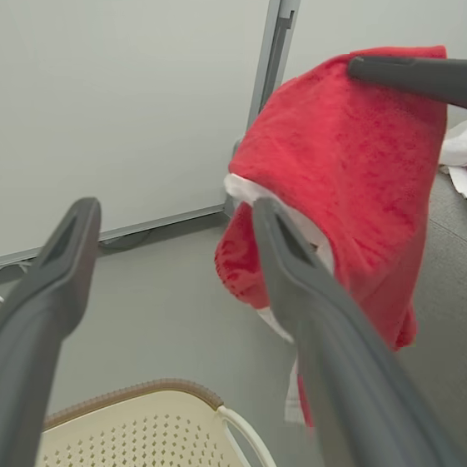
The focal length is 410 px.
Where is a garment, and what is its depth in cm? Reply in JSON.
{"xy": [335, 155], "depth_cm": 18.0}
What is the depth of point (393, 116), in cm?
18.8
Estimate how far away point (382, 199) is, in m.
0.179
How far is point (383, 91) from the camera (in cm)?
19.2
